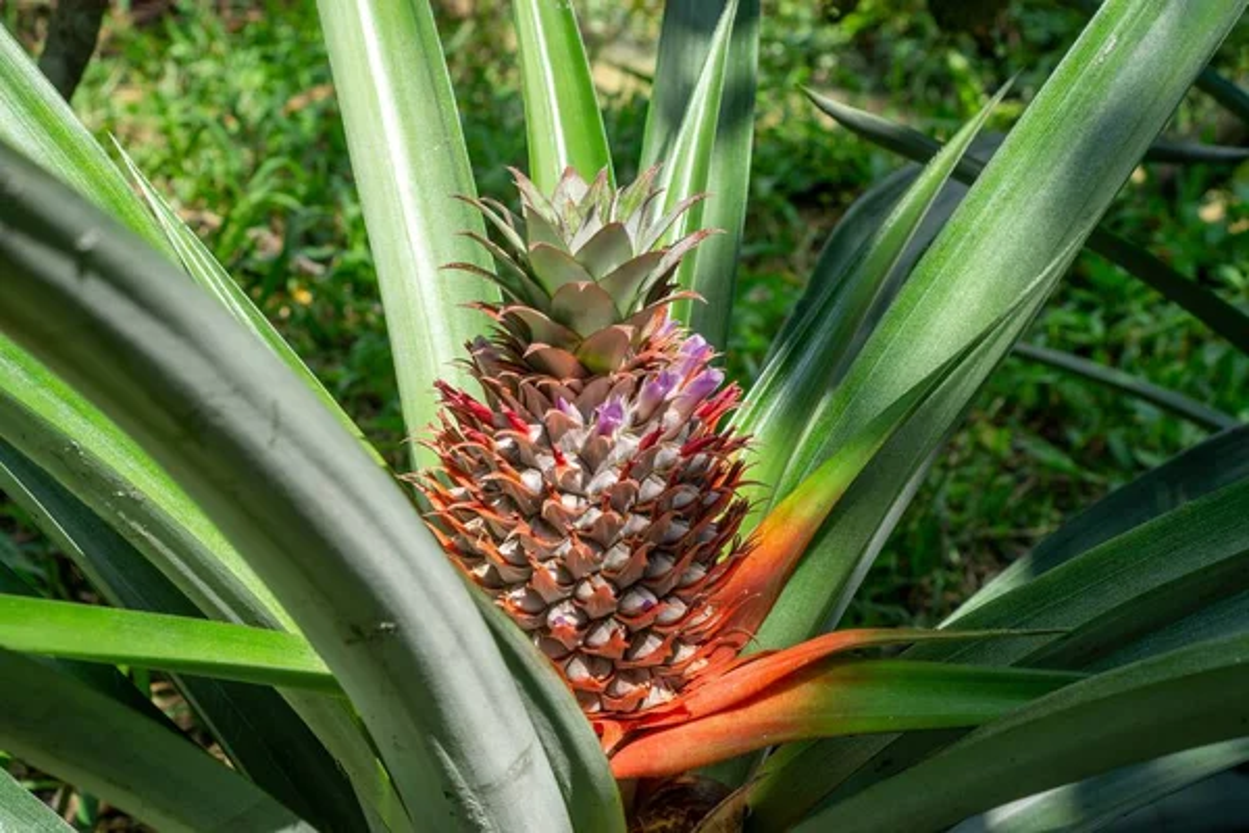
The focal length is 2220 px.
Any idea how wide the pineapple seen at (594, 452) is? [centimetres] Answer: Around 10.0 cm.
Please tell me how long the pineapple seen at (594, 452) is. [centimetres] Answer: Around 16.5 cm.
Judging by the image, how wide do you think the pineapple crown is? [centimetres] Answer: Around 7.1 cm.
